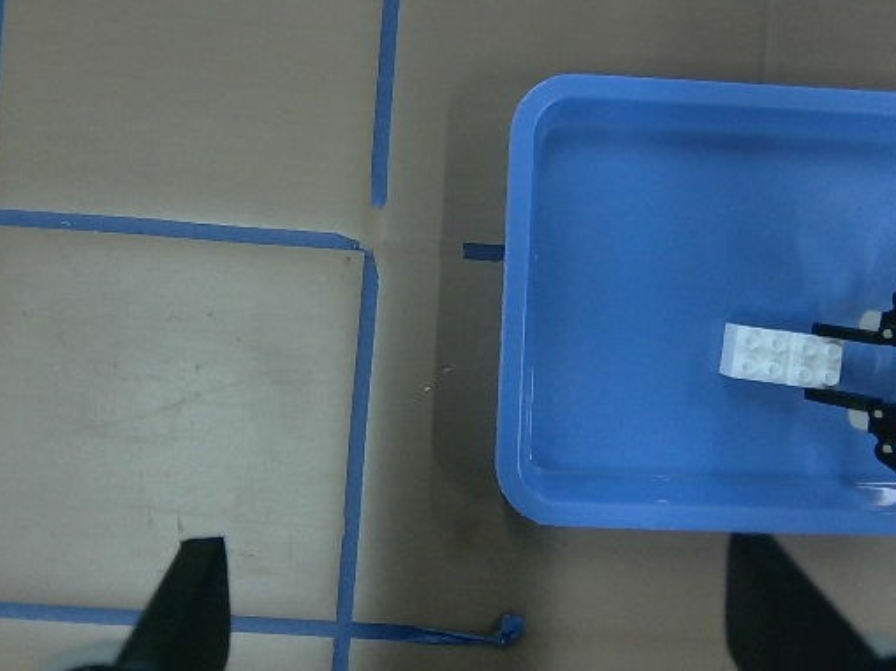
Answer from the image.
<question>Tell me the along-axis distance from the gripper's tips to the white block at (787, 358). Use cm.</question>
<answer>33.8</answer>
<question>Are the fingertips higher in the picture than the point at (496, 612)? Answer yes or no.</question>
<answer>yes</answer>
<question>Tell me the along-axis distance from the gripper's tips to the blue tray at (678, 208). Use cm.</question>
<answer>36.7</answer>
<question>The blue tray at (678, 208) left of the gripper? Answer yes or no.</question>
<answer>no</answer>
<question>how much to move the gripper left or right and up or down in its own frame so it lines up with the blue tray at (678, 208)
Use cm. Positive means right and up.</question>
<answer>15.0, 4.4</answer>
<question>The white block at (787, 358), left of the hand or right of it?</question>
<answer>right</answer>
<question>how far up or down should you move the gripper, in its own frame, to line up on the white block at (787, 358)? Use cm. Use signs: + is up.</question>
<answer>-4.6</answer>
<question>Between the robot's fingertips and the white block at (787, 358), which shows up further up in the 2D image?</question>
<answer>the white block at (787, 358)</answer>
